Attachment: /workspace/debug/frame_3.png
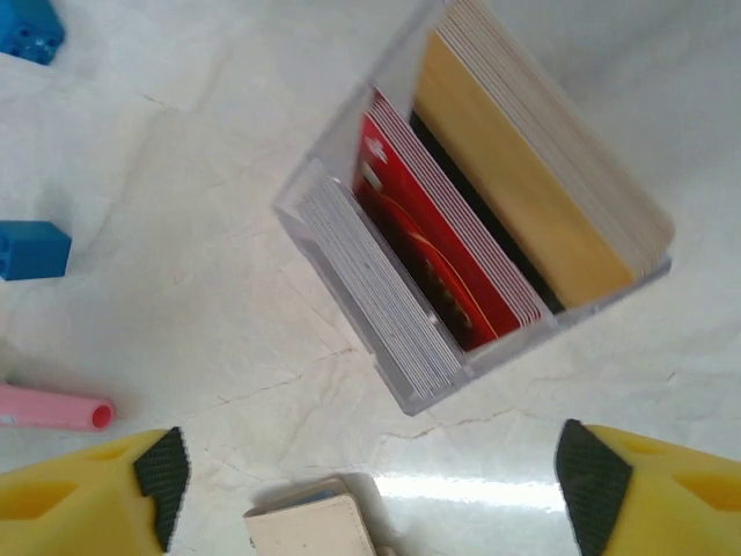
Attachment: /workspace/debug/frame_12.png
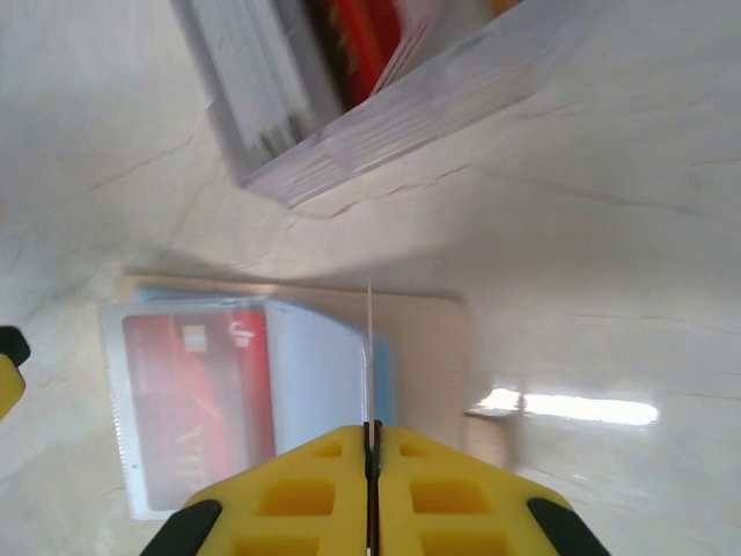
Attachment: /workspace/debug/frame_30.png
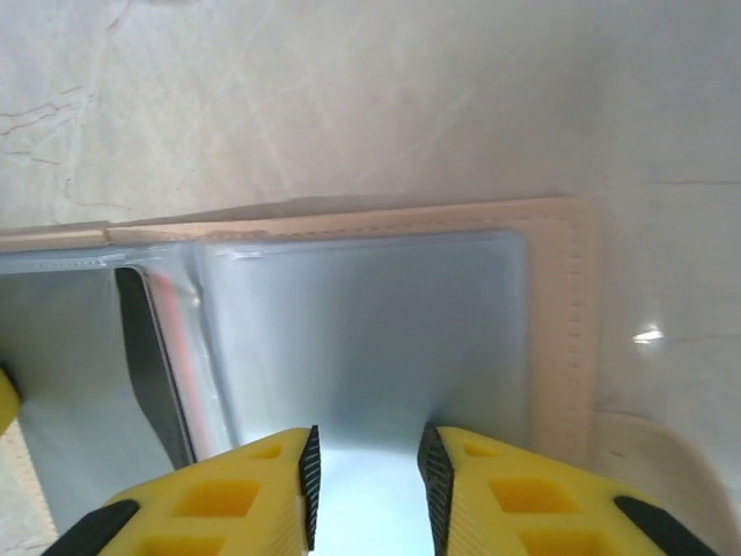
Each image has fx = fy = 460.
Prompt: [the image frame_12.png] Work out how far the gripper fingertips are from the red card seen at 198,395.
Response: about 116 millimeters

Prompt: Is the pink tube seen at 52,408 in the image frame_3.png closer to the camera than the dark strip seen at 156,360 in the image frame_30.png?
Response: no

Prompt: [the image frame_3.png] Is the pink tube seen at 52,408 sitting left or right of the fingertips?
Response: left

